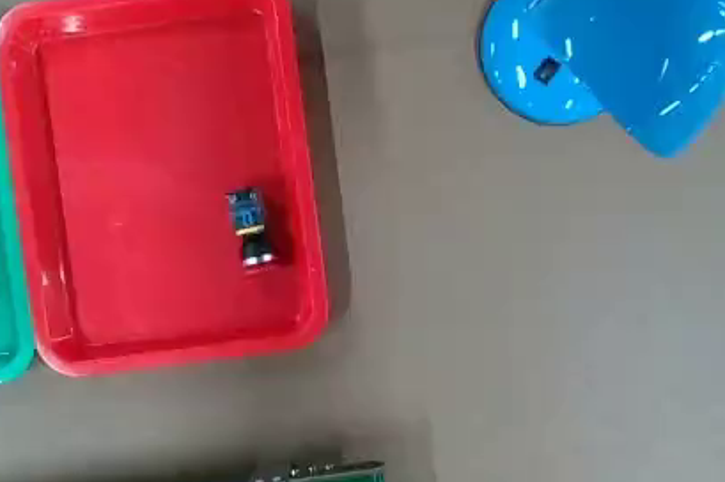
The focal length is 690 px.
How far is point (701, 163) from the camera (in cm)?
61.5
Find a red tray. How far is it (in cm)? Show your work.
Location: (155, 96)
Edge pixels: (16, 193), (306, 155)
Apparent size = √((306 − 16)² + (193 − 155)²) = 292 px
Physical size ≈ 25.9 cm
Distance from the camera = focal length × physical size ÷ apparent size = 690 × 25.9 ÷ 292 = 61.2 cm
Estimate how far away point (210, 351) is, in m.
0.604
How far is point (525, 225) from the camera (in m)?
0.622
